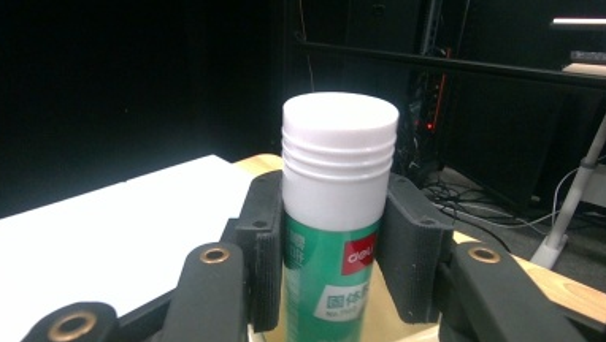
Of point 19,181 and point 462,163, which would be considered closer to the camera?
point 19,181

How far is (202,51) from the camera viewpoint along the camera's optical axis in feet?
3.91

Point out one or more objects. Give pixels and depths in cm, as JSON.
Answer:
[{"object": "glue stick", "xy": [335, 225], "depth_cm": 8.1}]

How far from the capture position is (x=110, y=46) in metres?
0.98

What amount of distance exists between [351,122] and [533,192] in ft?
5.63

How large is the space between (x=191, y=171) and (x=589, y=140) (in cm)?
167.3

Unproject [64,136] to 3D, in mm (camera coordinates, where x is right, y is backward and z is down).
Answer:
(-684, -958, -98)

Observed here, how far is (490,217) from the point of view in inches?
67.63

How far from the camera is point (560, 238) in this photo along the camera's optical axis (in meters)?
1.40

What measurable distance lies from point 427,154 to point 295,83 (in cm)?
98.6

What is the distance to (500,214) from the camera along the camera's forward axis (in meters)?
1.74

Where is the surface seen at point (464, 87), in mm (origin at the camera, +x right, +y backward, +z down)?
(844, -1843, -437)

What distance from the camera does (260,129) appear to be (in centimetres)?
148.8

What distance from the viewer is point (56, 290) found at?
9.66 inches

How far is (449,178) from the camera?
209.6cm

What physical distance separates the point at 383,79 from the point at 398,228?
1392 millimetres

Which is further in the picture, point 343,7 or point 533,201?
point 533,201
